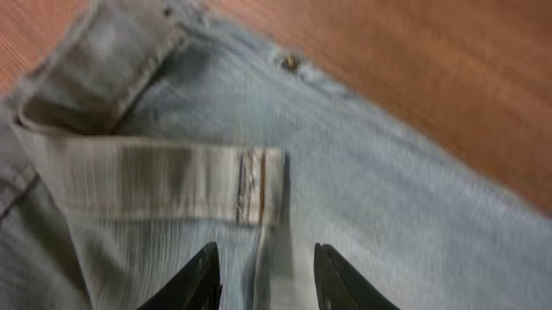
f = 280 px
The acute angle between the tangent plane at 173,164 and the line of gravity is 60°.
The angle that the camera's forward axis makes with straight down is 12°.
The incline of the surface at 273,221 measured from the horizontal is 45°.
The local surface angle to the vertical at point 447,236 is 86°.
